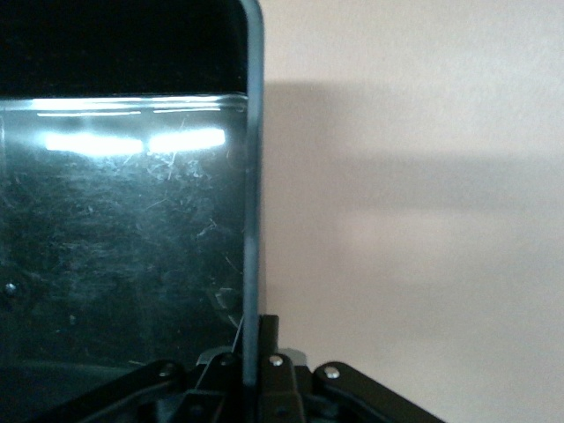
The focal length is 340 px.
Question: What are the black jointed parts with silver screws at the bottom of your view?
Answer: The gripper's fingers

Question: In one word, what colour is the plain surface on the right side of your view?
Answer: Beige

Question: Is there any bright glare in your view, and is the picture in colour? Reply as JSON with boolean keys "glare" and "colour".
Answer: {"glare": true, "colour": true}

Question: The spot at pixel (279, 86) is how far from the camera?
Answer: Roughly 0.18 m from the viewpoint.

